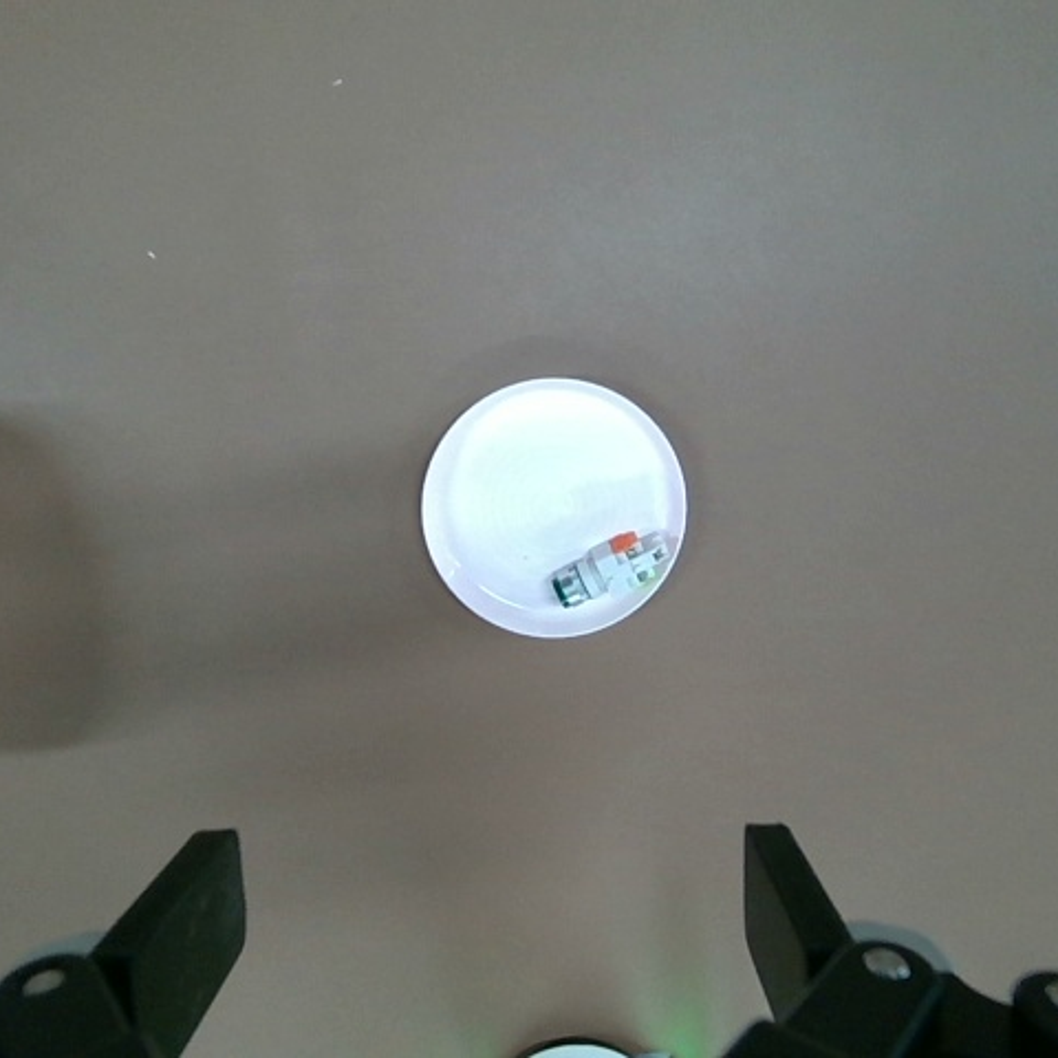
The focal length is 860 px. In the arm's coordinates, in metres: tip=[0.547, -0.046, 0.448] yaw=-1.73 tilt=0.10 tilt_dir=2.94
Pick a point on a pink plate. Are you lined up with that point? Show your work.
Pink plate: pixel (503, 497)
Spot straight below the gripper: (529, 480)
Error right in the picture: about -0.018 m
Error up in the picture: about -0.012 m
Picture right, in the arm's axes = (cos(yaw), sin(yaw)) = (cos(-1.73), sin(-1.73)) = (-0.159, -0.987)
Picture up, in the arm's axes = (-sin(yaw), cos(yaw)) = (0.987, -0.159)
Move = error right * picture right + error up * picture up = -0.018 * (-0.159, -0.987) + (-0.012) * (0.987, -0.159) = (-0.009, 0.020) m
New position = tip + move = (0.547, -0.046) + (-0.009, 0.020) = (0.538, -0.026) m
Distance to move = sqrt((-0.009)^2 + 0.020^2) = 0.022 m
Lined up (within 0.02 m)? 0.022 >= 0.02, so no
